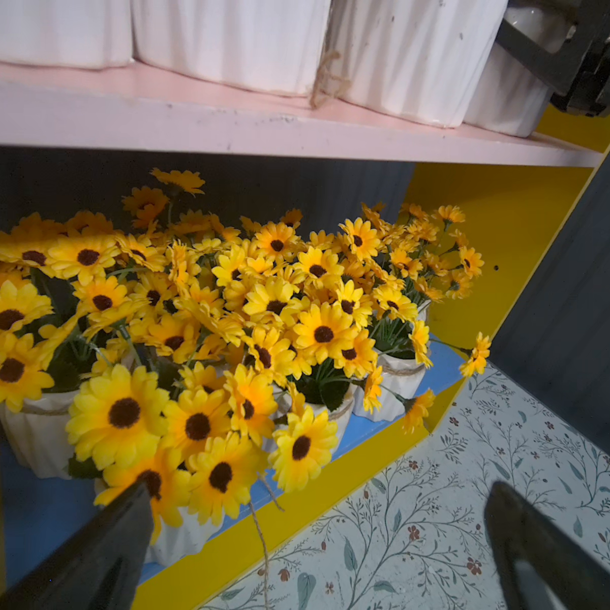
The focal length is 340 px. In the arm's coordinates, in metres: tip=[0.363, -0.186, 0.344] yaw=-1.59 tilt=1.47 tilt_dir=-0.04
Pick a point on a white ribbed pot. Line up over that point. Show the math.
White ribbed pot: pixel (43, 32)
Spot straight below the gripper: below the picture
Offset right in the picture ≈ -0.088 m
Offset up in the picture ≈ 0.051 m
Picture right, in the arm's axes = (cos(yaw), sin(yaw)) = (cos(-1.59), sin(-1.59)) = (-0.019, -1.000)
Picture up, in the arm's axes = (-sin(yaw), cos(yaw)) = (1.000, -0.019)
Move = offset right × picture right + offset up × picture up = -0.088 × (-0.019, -1.000) + 0.051 × (1.000, -0.019) = (0.053, 0.087) m
New position = tip + move = (0.363, -0.186) + (0.053, 0.087) = (0.416, -0.099) m
Length of the move = √(0.053² + 0.087²) = 0.102 m
Lined up to begin with (within 0.02 m)? 0.102 ≥ 0.02, so no
